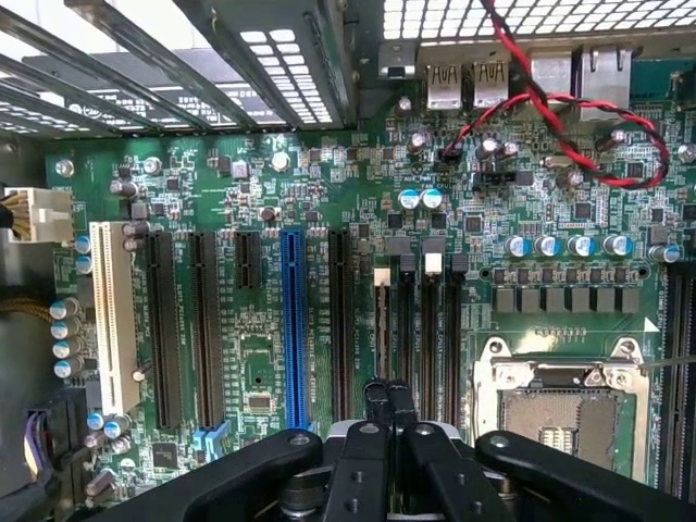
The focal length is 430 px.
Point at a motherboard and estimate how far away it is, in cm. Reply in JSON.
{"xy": [252, 274], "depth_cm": 18.6}
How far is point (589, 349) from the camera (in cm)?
18.6
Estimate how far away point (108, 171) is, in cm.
19.3
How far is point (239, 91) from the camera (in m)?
0.14
